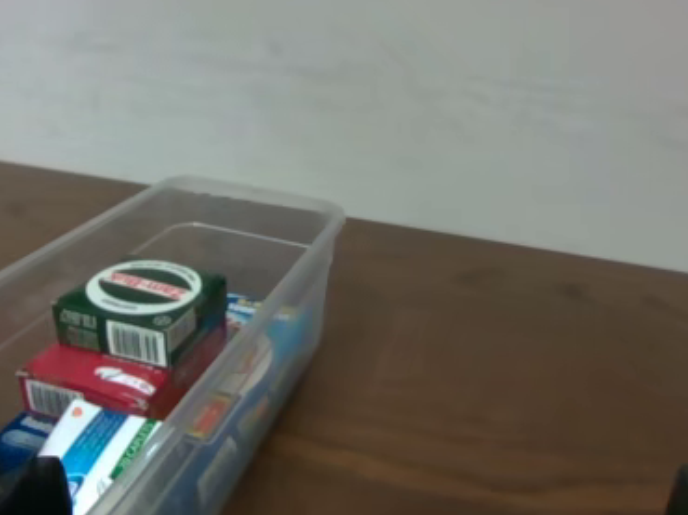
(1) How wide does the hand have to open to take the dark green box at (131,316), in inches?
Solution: Probably around 2.7in.
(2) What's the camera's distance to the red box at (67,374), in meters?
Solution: I'd say 0.275m.
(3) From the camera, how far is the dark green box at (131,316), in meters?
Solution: Depth: 0.274m.
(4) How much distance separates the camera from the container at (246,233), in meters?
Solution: The camera is 0.407m from the container at (246,233).
